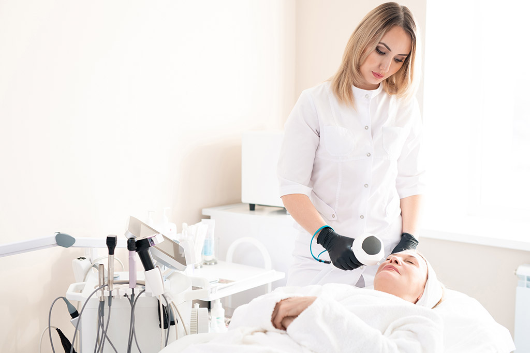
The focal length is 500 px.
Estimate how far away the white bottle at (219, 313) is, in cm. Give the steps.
Endpoints: (218, 299), (218, 332)
Actual size ≈ 12.2 cm
Size in the image = 332 − 299 = 33 px
Depth = focal length × actual size ÷ size in the image = 500 × 12.2 ÷ 33 = 184.8 cm
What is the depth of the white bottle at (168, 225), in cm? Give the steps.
Endpoints: (163, 207), (174, 240)
Actual size ≈ 13.7 cm
Size in the image = √((174 − 163)² + (240 − 207)²) = 35 px
Depth = focal length × actual size ÷ size in the image = 500 × 13.7 ÷ 35 = 195.7 cm
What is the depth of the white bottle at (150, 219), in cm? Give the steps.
Endpoints: (150, 210), (150, 226)
Actual size ≈ 6.3 cm
Size in the image = 226 − 210 = 16 px
Depth = focal length × actual size ÷ size in the image = 500 × 6.3 ÷ 16 = 196.9 cm
